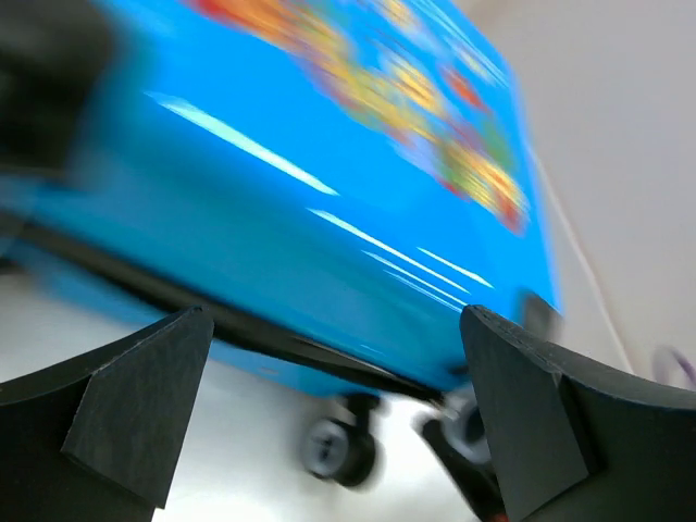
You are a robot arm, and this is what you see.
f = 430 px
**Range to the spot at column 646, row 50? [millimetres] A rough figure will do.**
Around 584mm.

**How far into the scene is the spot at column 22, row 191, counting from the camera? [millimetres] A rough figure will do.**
Around 204mm.

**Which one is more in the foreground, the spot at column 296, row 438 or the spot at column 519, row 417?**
The spot at column 519, row 417.

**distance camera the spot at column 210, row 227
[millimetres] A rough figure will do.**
Around 213mm.

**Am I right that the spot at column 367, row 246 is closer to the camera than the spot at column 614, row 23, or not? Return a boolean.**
True

